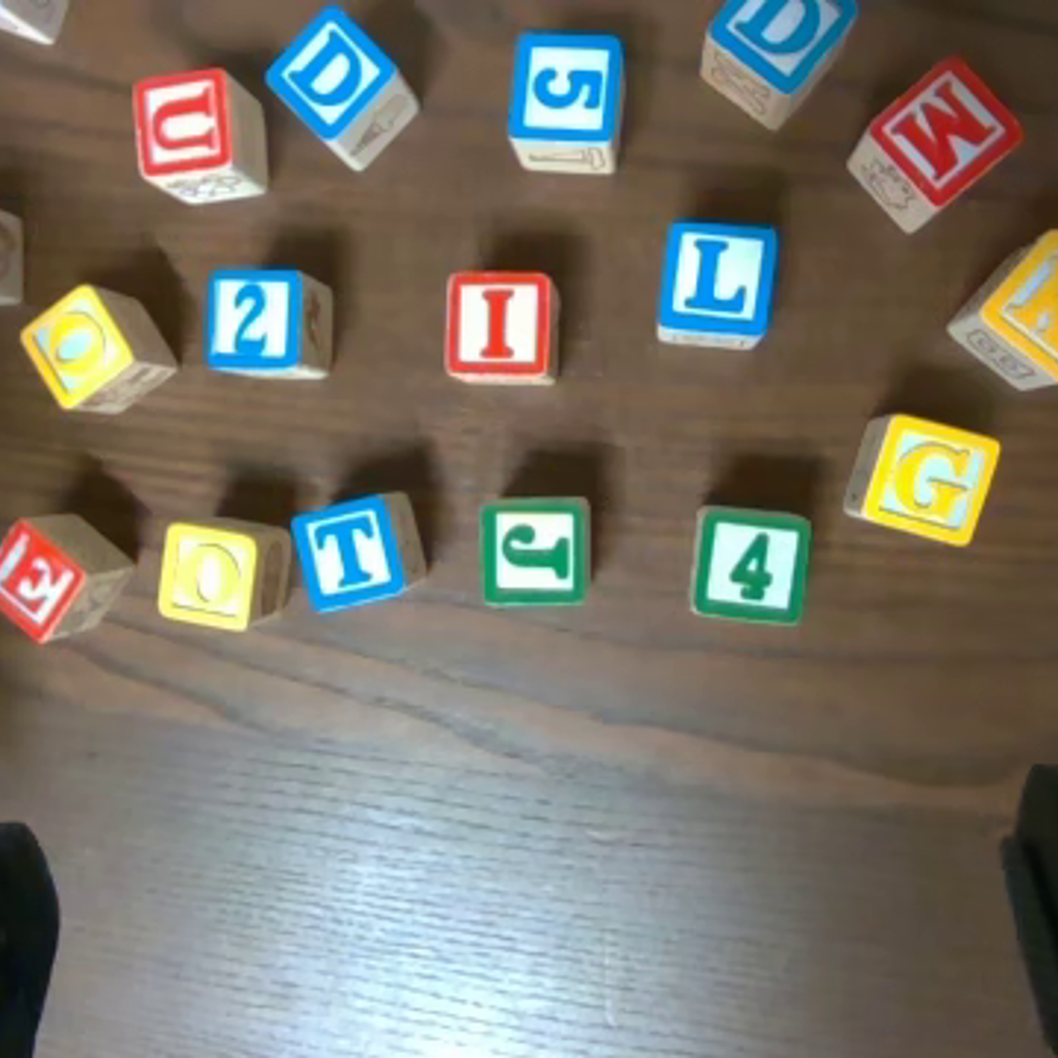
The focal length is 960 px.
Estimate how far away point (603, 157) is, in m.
0.28
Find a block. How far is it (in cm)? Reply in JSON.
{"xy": [1053, 304], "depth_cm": 25.3}
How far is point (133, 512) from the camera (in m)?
0.33
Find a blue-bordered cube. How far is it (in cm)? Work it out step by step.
Pixel: (571, 63)
Opposite edges: (511, 98), (623, 107)
Size in pixels = √((623 − 511)² + (107 − 98)²) = 112 px
Actual size ≈ 3.2 cm
Depth = focal length × actual size / size in pixels = 960 × 3.2 / 112 = 27.4 cm
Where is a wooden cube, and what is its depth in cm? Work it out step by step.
Pixel: (54, 577)
Opposite edges: (15, 625), (93, 529)
Size in pixels = √((93 − 15)² + (625 − 529)²) = 124 px
Actual size ≈ 3.9 cm
Depth = focal length × actual size / size in pixels = 960 × 3.9 / 124 = 30.2 cm
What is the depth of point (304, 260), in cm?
31.6
